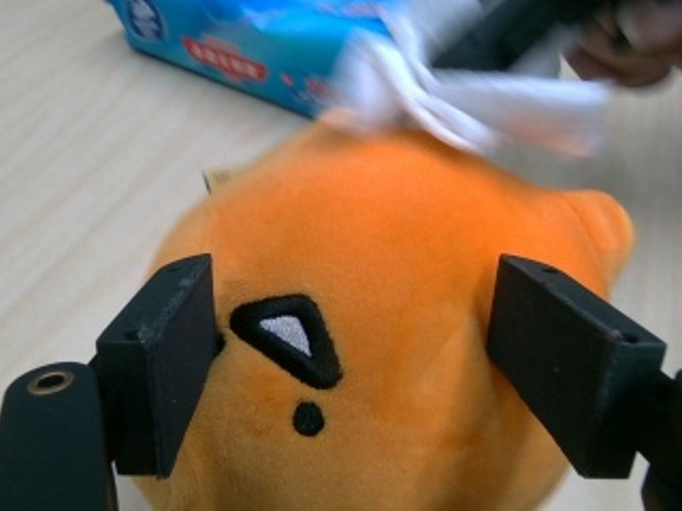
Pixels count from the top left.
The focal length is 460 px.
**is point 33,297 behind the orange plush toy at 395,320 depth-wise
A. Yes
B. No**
A. Yes

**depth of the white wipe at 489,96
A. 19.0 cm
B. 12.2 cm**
B. 12.2 cm

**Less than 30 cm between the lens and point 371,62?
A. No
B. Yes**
B. Yes

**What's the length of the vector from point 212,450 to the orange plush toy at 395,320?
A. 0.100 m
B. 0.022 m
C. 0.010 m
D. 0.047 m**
D. 0.047 m

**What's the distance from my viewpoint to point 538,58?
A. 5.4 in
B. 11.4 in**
A. 5.4 in

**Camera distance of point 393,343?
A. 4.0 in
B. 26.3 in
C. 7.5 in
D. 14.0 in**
A. 4.0 in

